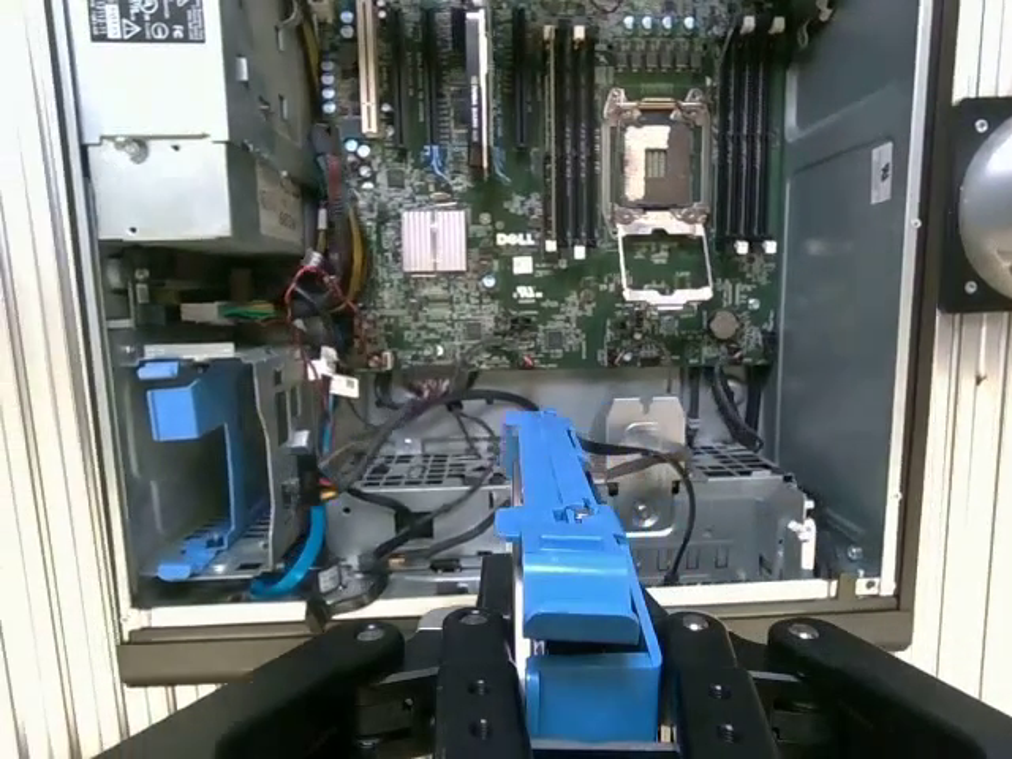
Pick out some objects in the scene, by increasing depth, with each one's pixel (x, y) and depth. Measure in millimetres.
1. silver heat sink: [434, 241]; 436 mm
2. green motherboard: [544, 184]; 441 mm

